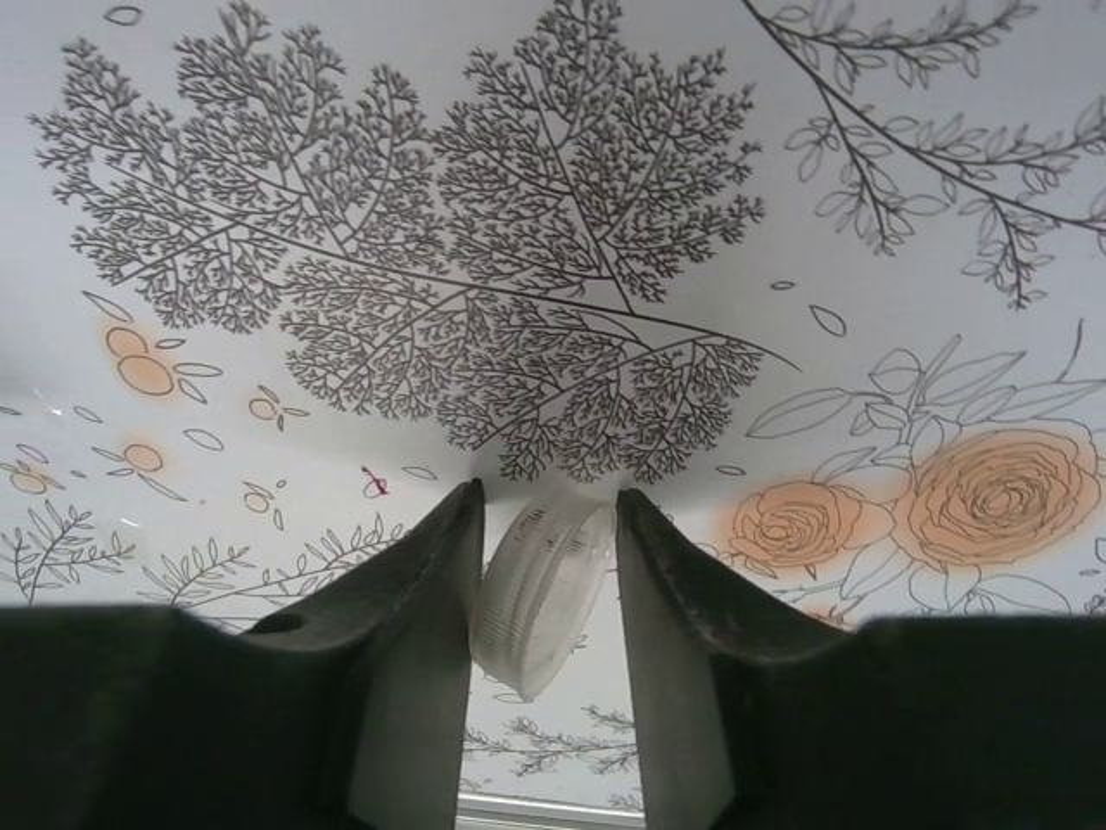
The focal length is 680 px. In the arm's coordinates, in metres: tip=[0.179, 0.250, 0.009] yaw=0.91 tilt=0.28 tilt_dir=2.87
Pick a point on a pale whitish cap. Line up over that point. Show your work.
Pale whitish cap: at (555, 554)
Where the gripper would land: (548, 499)
Error right in the picture: about 0.004 m
Error up in the picture: about -0.002 m
Picture right, in the arm's axes = (cos(yaw), sin(yaw)) = (cos(0.91), sin(0.91)) = (0.614, 0.790)
Picture up, in the arm's axes = (-sin(yaw), cos(yaw)) = (-0.790, 0.614)
Move = error right * picture right + error up * picture up = 0.004 * (0.614, 0.790) + (-0.002) * (-0.790, 0.614) = (0.004, 0.002) m
Goal = tip + move = (0.179, 0.250) + (0.004, 0.002) = (0.183, 0.252) m
Length of the move = sqrt(0.004^2 + 0.002^2) = 0.004 m
Already lined up (within 0.02 m)? 0.004 < 0.02, so yes
